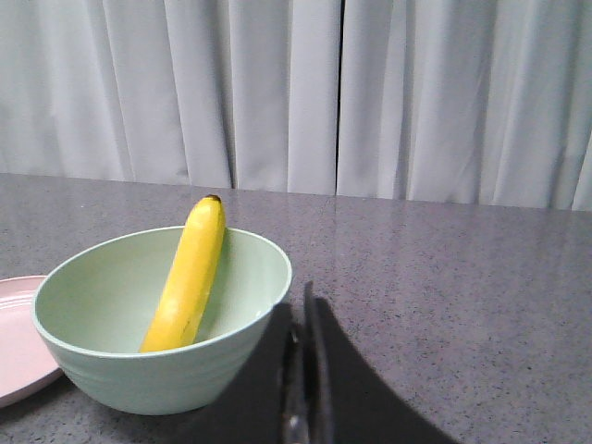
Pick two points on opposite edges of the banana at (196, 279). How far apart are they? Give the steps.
Real span ~ 3.8 cm
Edge pixels: (171, 271), (211, 285)
Span in the image = sqrt((211 - 171)**2 + (285 - 271)**2) = 42 px
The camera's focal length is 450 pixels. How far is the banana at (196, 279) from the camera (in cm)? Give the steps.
Depth = focal length * real span / span in the image = 450 * 3.8 / 42 = 40.7 cm
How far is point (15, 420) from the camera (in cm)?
35.7
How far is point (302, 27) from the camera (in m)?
0.73
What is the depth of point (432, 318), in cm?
47.7
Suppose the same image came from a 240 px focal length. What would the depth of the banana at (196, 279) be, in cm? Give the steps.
Depth = focal length * real span / span in the image = 240 * 3.8 / 42 = 21.7 cm
